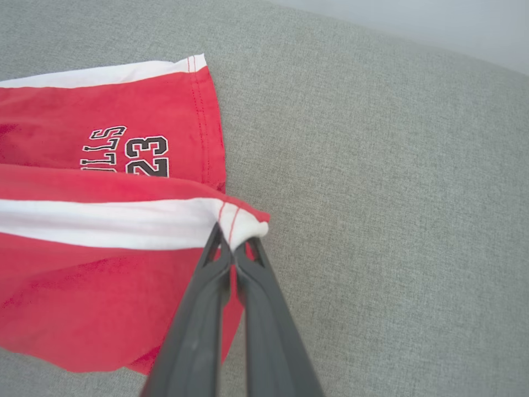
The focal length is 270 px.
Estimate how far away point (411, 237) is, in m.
0.201
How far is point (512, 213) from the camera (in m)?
0.213
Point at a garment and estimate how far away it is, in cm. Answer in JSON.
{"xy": [48, 283], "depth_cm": 17.5}
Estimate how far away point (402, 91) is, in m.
0.241
